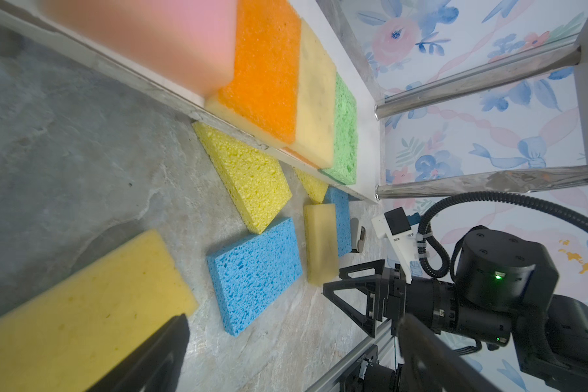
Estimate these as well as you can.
the green light located at (498, 277) offset from fingertips along pointing direction ... 0.092 m
sideways move to the green light located at (498, 277) ... right 0.196 m
